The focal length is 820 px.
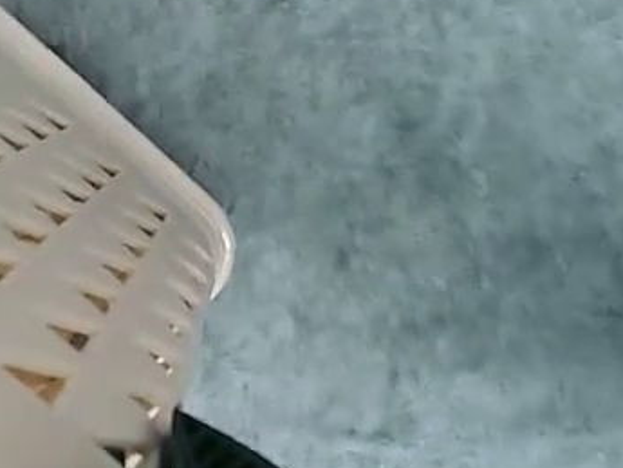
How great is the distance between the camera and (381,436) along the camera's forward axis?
10.18 inches

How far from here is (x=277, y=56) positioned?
0.732ft

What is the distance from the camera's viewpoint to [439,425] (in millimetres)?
256

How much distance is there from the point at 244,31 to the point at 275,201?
47mm

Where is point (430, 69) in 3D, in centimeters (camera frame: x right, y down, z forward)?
(3.0, -4.2, 22.0)

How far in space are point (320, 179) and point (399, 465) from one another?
0.096 meters

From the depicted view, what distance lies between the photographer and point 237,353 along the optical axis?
254 mm

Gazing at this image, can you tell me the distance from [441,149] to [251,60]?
0.056 m

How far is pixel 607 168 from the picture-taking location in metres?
0.223

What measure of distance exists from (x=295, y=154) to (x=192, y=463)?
12.8 cm

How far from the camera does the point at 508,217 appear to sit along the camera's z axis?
23.4cm

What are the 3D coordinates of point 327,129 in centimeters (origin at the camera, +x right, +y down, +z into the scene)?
(0.4, -2.8, 22.8)

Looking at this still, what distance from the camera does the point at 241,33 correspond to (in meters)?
0.222

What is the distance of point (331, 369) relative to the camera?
253 millimetres

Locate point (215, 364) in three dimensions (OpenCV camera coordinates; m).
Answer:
(-0.030, 0.041, 0.256)

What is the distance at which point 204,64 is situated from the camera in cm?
22.6

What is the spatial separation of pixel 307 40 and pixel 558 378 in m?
0.120

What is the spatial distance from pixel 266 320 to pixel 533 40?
0.105 metres
